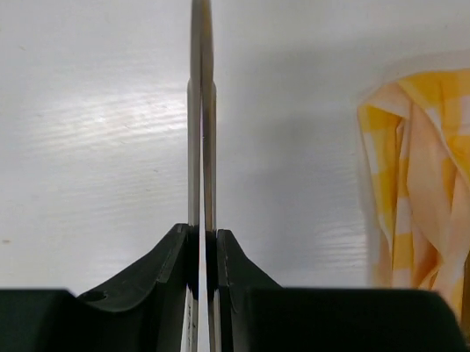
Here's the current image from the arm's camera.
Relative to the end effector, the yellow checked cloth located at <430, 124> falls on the right.
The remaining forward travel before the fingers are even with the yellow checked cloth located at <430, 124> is 7 cm.
